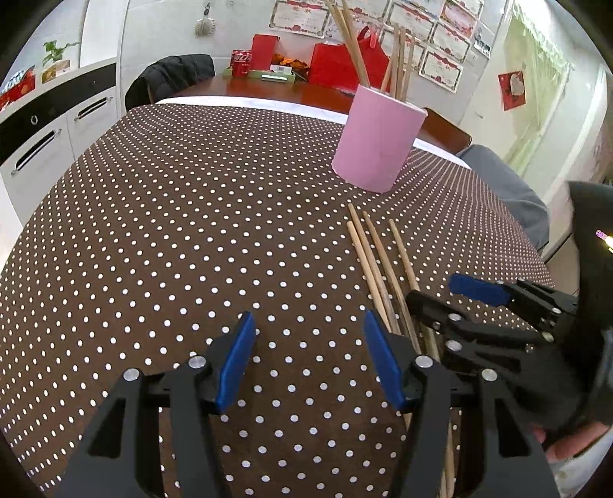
depth of the spot at (375, 201)
Answer in a sentence.
I'd say 24 cm.

The spot at (277, 334) to the spot at (299, 382), how far? Answer in a sentence.
The distance is about 3 cm.

how far behind the spot at (299, 382), depth-wise, is the spot at (240, 130)? Answer in a sentence.
It's 18 cm deeper.

Depth check: which is nearer the camera, the spot at (363, 254) or the spot at (277, 334)? Answer in a sentence.
Pretty sure it's the spot at (277, 334).

Which of the two, the spot at (264, 298) or the spot at (184, 192), is further from the camera? Tell me briefly.
Looks like the spot at (184, 192).

Could you work out the distance between the spot at (240, 130) and the spot at (375, 201)? Tell me briefly.
About 21 cm.

